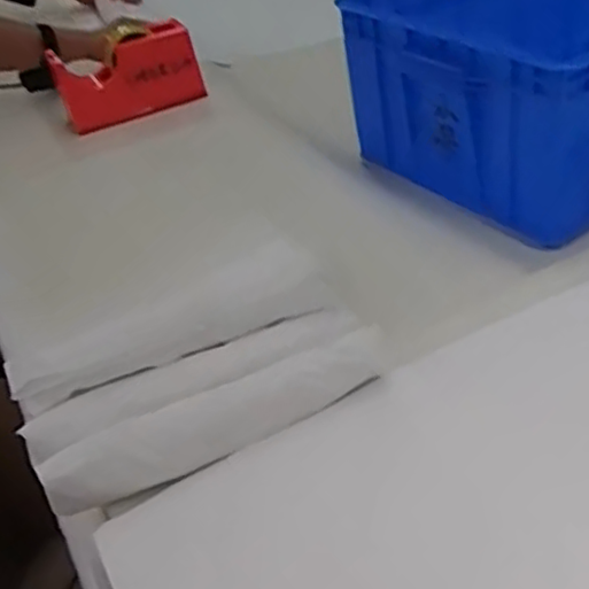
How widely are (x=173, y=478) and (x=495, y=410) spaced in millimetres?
285

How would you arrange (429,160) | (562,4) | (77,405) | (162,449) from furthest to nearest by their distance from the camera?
(562,4) → (429,160) → (77,405) → (162,449)

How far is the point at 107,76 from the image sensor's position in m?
1.139

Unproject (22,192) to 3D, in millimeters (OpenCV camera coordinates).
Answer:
(-366, -133, 1092)

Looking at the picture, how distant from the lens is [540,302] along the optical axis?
2.225ft

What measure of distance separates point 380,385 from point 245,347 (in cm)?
12.6

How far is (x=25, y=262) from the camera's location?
113.7cm

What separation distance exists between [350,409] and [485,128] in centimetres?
38.4

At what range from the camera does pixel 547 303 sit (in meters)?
0.679

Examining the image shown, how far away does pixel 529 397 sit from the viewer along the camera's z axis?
654 mm

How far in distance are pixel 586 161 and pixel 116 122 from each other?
690 mm

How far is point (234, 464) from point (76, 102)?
0.727 metres

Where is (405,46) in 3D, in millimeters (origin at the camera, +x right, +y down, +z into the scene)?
(124, -266, 840)

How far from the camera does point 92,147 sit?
3.720 feet

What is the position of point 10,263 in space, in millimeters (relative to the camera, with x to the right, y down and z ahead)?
(-393, -37, 1111)

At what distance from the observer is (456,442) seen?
61.8cm

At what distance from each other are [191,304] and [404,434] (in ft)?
0.734

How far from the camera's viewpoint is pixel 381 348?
625 mm

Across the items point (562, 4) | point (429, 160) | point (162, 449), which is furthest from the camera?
point (562, 4)

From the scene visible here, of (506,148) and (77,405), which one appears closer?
(77,405)

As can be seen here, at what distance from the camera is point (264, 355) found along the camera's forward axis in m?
0.657

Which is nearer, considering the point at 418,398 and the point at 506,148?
the point at 418,398

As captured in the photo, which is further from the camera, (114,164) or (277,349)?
(114,164)
